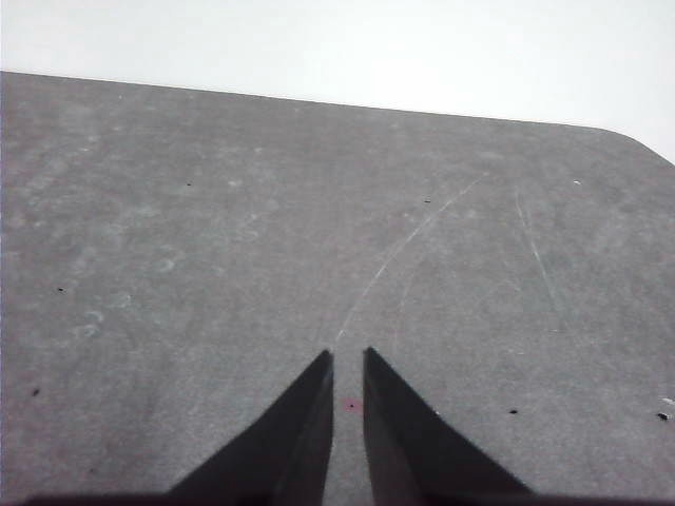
- estimated depth of the spot at pixel (x=27, y=99): 560 millimetres
- the spot at pixel (x=184, y=157) depth from viewpoint: 483 millimetres
- depth to the spot at pixel (x=647, y=445): 258 millimetres
- estimated depth of the spot at pixel (x=441, y=156): 576 millimetres
- closer: the spot at pixel (x=99, y=130) or the spot at pixel (x=641, y=67): the spot at pixel (x=99, y=130)
- sensor-to-spot at pixel (x=248, y=127) distance: 577 millimetres
